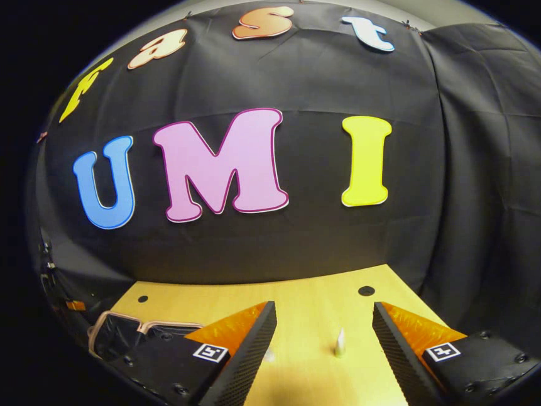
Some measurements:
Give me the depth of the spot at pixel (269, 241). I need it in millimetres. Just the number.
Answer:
582
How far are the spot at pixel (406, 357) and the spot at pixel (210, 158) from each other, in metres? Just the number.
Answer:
0.548
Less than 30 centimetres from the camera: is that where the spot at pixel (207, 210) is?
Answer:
No
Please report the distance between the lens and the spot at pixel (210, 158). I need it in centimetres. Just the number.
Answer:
50.4
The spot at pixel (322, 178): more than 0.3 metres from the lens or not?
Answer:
Yes
